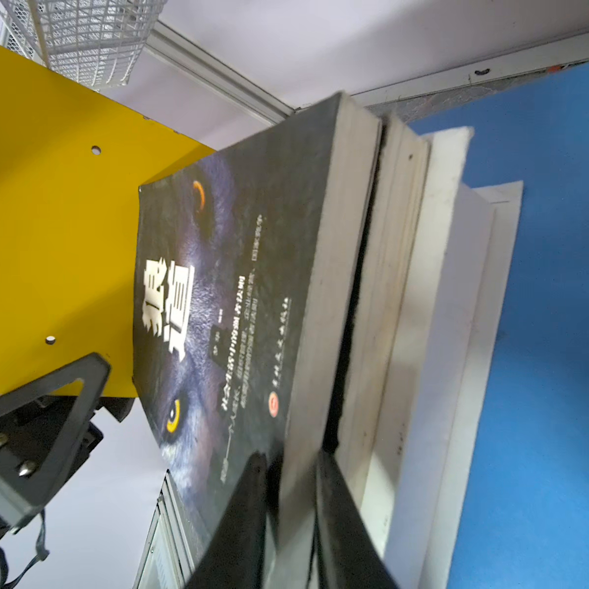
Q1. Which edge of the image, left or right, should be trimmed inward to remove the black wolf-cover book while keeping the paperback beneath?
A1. left

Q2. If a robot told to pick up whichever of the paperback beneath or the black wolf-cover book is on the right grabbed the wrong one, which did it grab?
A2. the black wolf-cover book

